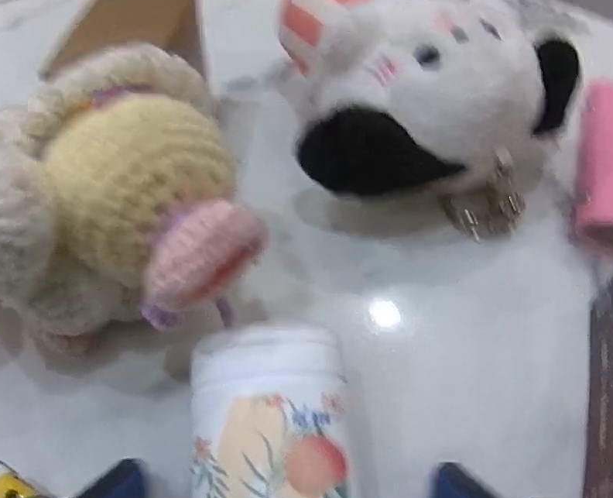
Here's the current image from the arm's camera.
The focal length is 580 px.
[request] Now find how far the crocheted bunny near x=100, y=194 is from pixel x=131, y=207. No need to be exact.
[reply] 8 mm
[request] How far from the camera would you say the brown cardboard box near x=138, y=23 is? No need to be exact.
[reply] 190 mm
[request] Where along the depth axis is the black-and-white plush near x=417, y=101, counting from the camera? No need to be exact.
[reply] 176 mm
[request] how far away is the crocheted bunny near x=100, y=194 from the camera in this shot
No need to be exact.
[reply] 128 mm
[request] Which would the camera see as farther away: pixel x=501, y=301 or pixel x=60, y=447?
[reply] pixel x=501, y=301
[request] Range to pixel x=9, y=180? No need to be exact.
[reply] 119 mm
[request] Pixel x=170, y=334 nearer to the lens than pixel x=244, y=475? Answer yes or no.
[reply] no
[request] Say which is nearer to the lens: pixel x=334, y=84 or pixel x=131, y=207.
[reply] pixel x=131, y=207
